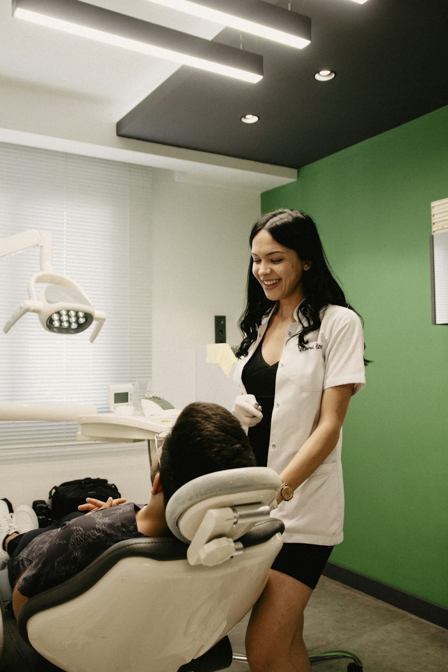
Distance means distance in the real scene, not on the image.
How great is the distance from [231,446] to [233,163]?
2.81 m

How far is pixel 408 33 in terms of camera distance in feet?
6.95

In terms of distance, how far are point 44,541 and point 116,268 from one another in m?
2.48

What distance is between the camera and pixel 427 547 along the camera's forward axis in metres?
2.80

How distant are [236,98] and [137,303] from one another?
1447 mm

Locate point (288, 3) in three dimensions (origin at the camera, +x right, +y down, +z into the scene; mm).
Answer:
(228, -1184, 2044)

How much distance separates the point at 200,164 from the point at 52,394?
1.63 meters

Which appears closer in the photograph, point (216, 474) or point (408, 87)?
point (216, 474)

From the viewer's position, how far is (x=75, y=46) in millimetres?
2731

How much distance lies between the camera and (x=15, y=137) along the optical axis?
124 inches

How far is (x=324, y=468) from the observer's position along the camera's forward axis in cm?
151

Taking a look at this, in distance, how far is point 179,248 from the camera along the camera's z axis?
12.6 feet

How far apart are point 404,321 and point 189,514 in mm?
2233

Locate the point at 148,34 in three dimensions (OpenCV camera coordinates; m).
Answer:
(-0.26, -1.06, 2.02)

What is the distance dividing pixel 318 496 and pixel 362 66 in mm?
1787

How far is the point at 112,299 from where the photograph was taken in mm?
3561

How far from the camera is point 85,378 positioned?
11.3 feet

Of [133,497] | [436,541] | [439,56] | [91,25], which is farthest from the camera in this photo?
[133,497]

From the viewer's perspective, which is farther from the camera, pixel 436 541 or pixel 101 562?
pixel 436 541

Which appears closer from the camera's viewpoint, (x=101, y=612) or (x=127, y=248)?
(x=101, y=612)

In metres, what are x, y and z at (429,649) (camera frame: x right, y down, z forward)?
(0.87, 1.33, 2.45)

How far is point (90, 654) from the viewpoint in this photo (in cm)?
108

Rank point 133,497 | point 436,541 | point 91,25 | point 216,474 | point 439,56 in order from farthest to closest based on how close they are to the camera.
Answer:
point 133,497 → point 436,541 → point 439,56 → point 91,25 → point 216,474
